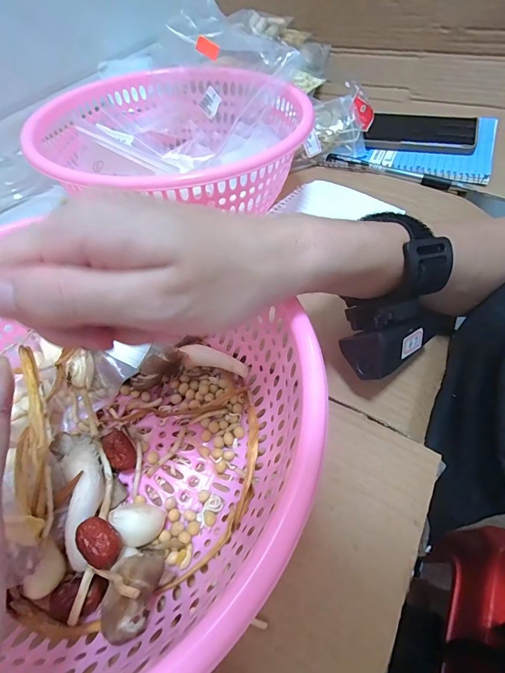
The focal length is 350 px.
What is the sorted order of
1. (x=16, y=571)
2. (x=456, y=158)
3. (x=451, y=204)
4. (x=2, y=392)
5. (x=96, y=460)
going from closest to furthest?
(x=2, y=392) → (x=16, y=571) → (x=96, y=460) → (x=451, y=204) → (x=456, y=158)

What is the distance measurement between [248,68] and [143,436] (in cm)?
39.6

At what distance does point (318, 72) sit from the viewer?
484mm

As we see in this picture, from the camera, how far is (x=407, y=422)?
0.770 feet

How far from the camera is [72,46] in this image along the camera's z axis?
0.53 metres

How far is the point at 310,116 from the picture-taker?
307 millimetres

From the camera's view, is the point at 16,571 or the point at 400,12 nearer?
the point at 16,571

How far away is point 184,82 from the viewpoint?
15.89 inches

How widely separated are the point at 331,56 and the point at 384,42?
0.07 m

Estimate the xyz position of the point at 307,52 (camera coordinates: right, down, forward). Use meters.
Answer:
(0.078, -0.400, 0.494)

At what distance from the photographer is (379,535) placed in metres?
0.20

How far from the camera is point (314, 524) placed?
0.20 m

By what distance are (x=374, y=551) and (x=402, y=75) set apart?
23.38 inches

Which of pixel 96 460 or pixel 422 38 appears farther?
pixel 422 38

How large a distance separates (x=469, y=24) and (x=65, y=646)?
0.70 metres

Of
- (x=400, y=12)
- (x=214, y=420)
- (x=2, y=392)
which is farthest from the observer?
(x=400, y=12)

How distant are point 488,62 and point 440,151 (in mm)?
160

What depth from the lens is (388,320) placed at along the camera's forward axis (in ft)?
0.72

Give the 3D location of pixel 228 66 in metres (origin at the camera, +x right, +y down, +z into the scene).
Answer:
(-0.027, -0.298, 0.387)

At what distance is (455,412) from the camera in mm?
292

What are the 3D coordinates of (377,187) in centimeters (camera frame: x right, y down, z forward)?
(13.9, -16.5, 38.9)

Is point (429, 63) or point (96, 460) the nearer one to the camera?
point (96, 460)

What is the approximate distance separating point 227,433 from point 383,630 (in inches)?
5.14
